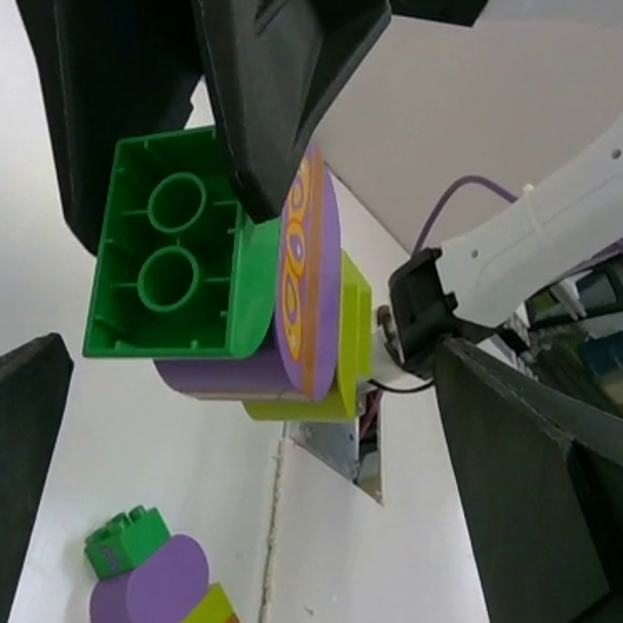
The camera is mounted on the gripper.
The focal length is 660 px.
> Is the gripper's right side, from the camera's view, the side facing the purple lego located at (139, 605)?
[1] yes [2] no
[2]
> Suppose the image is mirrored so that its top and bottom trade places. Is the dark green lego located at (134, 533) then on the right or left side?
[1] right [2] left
[2]
